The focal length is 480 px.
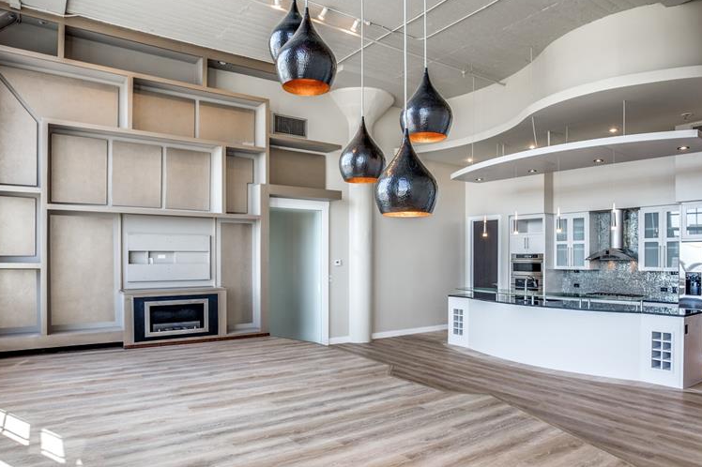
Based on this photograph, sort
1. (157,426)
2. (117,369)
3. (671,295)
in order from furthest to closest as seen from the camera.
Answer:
1. (671,295)
2. (117,369)
3. (157,426)

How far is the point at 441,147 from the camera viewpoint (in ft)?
27.1

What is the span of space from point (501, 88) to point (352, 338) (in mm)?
4912

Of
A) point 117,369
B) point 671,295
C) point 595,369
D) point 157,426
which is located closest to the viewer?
point 157,426

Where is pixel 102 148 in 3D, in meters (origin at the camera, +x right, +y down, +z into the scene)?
(-3.09, -1.05, 6.22)

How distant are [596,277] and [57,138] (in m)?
8.26

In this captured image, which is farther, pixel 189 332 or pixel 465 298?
pixel 465 298

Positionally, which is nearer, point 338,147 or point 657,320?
point 657,320

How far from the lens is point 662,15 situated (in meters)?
5.40

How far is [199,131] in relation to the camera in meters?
6.89

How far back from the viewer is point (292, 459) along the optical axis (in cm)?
257

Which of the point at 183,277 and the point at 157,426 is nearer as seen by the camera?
the point at 157,426

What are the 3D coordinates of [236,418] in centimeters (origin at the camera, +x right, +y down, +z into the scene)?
(-77, 125, 321)

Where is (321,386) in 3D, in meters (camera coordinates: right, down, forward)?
(-0.24, 1.28, 3.97)

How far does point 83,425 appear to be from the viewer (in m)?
3.10

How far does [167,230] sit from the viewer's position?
21.4 ft

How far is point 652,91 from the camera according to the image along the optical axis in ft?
17.7

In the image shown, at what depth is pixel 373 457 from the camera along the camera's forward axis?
260 cm

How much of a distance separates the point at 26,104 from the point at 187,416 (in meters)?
4.54

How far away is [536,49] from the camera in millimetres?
6749

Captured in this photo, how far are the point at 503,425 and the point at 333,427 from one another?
1.12 meters

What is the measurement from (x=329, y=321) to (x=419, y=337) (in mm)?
1759

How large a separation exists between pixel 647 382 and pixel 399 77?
213 inches
